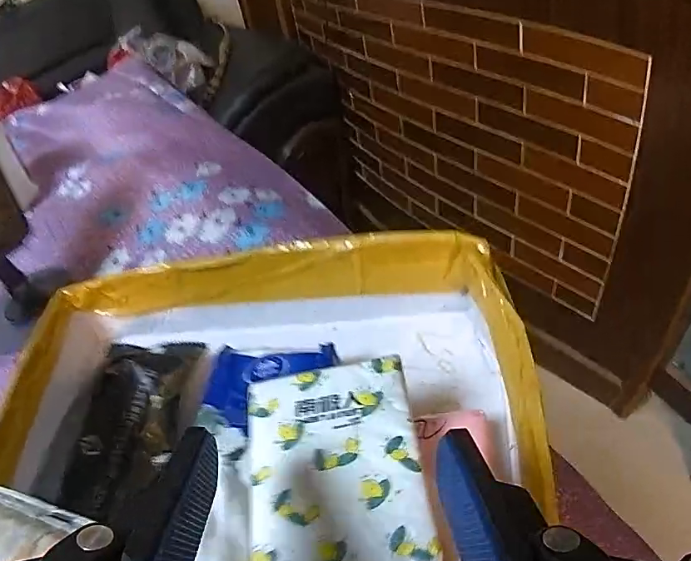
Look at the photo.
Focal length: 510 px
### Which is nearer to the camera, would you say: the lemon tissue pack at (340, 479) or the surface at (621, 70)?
The lemon tissue pack at (340, 479) sits closer.

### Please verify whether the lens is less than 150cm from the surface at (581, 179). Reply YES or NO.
YES

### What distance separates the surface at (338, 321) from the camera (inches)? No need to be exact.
Looks like 10in.

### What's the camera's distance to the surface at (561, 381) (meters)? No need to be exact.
1.04m from the camera.

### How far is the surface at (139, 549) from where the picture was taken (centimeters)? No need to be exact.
It's 7cm away.

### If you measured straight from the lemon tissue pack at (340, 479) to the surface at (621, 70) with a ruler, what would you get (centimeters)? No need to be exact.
Just about 68cm.

